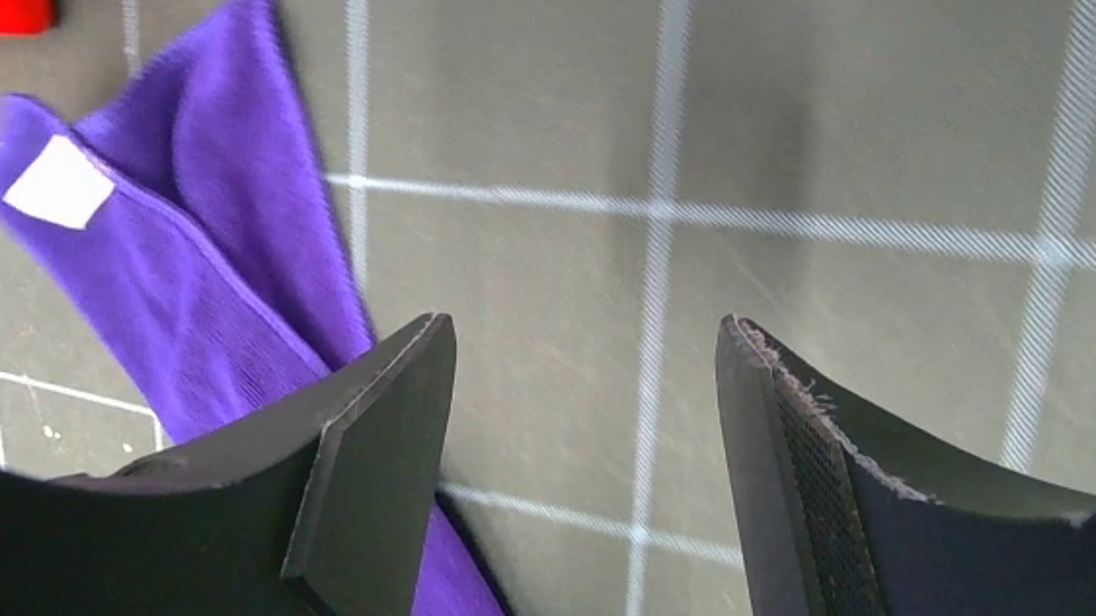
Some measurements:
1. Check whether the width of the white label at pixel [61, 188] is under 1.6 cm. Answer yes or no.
No.
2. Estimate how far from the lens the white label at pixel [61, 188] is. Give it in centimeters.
Roughly 28.6 cm.
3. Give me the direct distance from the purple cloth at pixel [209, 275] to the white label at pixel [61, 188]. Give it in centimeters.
Roughly 7.0 cm.
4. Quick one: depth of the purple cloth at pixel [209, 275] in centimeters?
Roughly 27.7 cm.
